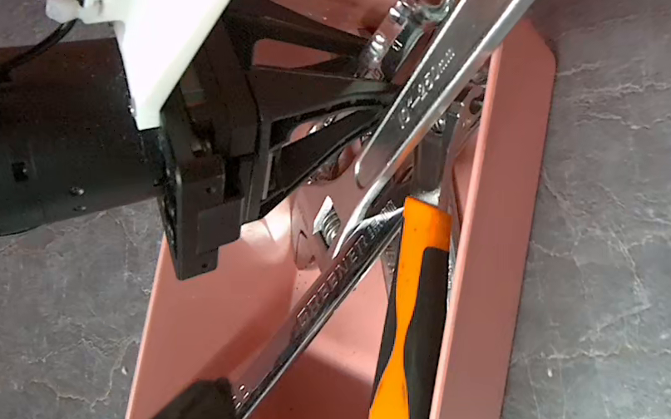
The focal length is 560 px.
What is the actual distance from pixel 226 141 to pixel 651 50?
0.184 meters

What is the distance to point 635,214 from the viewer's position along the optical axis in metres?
0.233

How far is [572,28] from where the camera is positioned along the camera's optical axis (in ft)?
0.818

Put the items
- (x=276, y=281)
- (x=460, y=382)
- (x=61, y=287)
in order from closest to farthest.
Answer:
(x=460, y=382) → (x=276, y=281) → (x=61, y=287)

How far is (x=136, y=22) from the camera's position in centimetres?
18.7

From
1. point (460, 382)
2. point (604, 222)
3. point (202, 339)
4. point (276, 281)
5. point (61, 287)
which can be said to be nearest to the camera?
point (460, 382)

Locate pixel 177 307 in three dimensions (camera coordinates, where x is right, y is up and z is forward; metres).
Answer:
(-0.071, -0.041, 0.318)

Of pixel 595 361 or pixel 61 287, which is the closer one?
pixel 595 361

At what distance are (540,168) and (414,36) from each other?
93mm

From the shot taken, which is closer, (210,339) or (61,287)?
(210,339)

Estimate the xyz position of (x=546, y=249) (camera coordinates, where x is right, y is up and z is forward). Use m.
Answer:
(0.101, -0.019, 0.261)

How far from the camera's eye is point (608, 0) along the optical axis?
23.7 cm

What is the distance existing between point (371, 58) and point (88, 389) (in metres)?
0.355

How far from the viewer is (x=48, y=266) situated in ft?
1.755

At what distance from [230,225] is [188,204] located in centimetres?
2.4

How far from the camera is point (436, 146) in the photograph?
250 millimetres

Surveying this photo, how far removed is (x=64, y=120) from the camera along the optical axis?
8.14 inches

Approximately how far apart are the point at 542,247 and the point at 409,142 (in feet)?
0.282

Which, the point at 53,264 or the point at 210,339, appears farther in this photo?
the point at 53,264

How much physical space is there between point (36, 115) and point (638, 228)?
0.754 feet

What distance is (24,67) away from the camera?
21.0cm

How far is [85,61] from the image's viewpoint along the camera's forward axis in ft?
0.701

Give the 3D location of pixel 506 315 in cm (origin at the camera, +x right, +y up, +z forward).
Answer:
(7.9, -4.5, 25.7)
